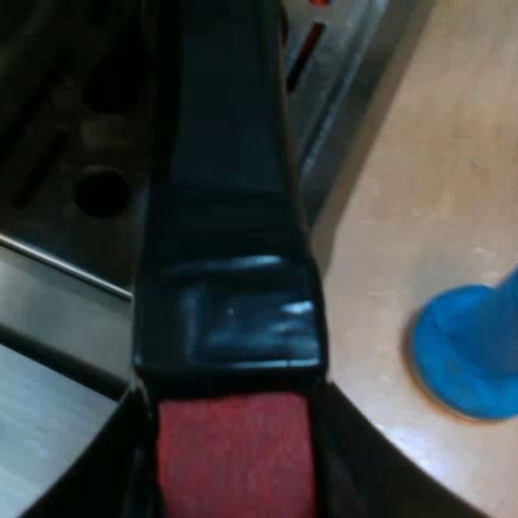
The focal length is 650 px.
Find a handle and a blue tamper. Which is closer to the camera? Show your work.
Handle: pixel (222, 194), depth ≈ 9.4 cm
Blue tamper: pixel (481, 351), depth ≈ 22.1 cm
Compare the depths: 9.4 < 22.1
Closer to the camera: handle
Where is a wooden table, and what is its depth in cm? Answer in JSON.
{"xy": [433, 162], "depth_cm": 28.6}
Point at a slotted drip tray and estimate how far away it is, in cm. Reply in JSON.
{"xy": [66, 162], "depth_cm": 22.1}
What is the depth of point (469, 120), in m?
0.295
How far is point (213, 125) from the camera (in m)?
0.099
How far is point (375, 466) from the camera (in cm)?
8.3
